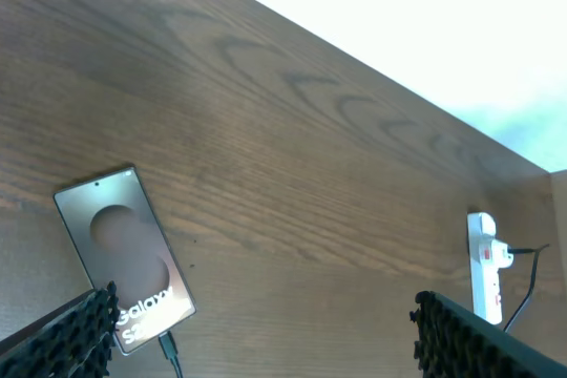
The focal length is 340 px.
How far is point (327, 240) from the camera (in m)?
0.475
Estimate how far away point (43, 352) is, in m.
0.066
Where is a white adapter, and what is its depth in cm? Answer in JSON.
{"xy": [492, 257], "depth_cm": 61.4}
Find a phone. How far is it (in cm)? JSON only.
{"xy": [119, 239], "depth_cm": 32.5}
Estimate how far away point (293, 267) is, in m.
0.437
